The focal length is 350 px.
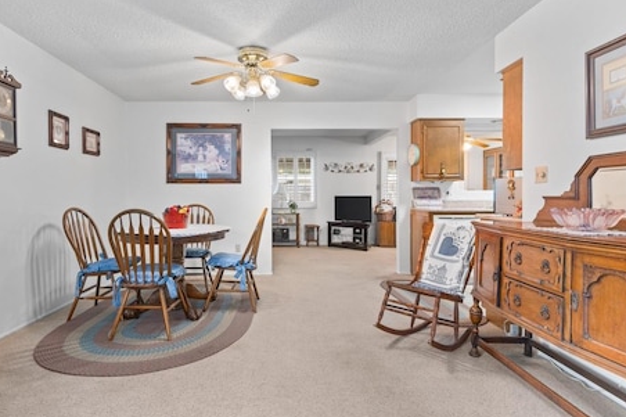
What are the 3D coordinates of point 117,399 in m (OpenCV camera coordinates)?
(-1.06, 1.03, 1.82)

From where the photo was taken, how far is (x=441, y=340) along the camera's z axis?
2768 millimetres

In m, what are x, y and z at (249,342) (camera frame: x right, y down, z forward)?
(-0.48, 1.00, 2.60)

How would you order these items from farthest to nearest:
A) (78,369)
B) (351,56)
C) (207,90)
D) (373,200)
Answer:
1. (373,200)
2. (207,90)
3. (351,56)
4. (78,369)

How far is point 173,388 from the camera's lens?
1.95 m

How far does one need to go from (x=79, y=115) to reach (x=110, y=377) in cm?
288

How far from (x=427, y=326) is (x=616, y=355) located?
162cm

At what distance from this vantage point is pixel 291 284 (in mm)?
4353

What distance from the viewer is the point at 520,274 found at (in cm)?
200

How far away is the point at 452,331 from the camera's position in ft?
9.77

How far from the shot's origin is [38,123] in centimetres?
291

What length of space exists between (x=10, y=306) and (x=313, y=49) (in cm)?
330

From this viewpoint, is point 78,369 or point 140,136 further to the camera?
point 140,136

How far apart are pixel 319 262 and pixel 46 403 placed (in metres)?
4.33

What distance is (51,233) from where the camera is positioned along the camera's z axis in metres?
3.11

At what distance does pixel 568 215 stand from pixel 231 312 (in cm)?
264

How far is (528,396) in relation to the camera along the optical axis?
6.69ft

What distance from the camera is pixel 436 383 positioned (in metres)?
2.14

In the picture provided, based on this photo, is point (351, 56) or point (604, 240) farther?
point (351, 56)

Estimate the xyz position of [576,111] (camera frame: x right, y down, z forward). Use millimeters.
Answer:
(1560, -585, 2227)

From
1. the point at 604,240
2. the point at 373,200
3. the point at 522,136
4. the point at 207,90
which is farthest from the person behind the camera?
the point at 373,200

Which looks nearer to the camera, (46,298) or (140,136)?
(46,298)

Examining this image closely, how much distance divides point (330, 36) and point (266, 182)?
96.4 inches
